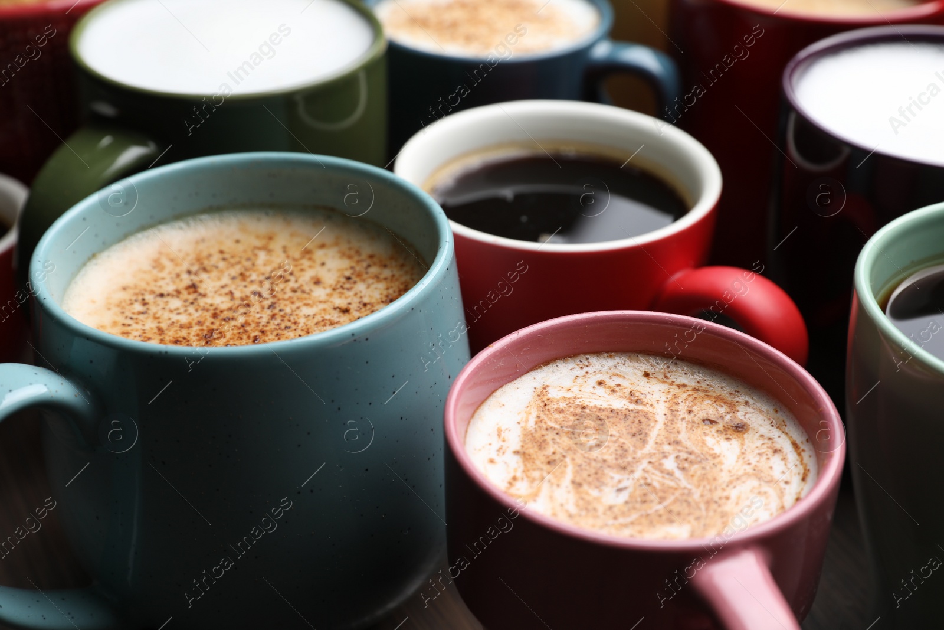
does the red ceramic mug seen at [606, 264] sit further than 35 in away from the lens no
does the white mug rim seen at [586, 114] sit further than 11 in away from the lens yes
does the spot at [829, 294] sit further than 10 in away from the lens yes
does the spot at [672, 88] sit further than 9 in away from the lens yes
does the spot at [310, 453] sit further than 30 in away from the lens no
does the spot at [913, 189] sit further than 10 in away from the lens yes
